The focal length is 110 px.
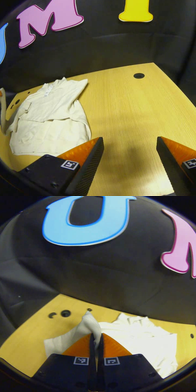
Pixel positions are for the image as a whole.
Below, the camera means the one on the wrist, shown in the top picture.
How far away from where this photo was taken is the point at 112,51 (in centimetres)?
50.0

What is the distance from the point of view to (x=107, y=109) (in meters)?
0.364

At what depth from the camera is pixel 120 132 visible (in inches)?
10.95

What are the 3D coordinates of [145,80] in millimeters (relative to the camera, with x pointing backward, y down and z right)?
(-436, -94, 213)

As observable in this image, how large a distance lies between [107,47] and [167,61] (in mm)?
402

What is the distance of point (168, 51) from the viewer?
1.559 feet

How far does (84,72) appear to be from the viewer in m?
0.620

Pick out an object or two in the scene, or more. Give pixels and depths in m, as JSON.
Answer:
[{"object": "pale wooden bench", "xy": [141, 111], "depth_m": 0.314}]

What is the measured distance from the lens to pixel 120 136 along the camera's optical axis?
26.9 cm

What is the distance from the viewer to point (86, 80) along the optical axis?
1.629 ft

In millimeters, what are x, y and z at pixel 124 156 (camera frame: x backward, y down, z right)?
(-221, 165, 53)

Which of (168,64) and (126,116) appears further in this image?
(168,64)

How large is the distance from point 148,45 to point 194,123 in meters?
0.499

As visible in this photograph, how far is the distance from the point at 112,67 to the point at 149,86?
28.2 centimetres

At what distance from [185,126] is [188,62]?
56.3cm

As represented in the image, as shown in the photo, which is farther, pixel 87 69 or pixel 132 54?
pixel 87 69

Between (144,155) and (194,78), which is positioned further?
(194,78)

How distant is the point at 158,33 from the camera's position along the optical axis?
0.393 meters
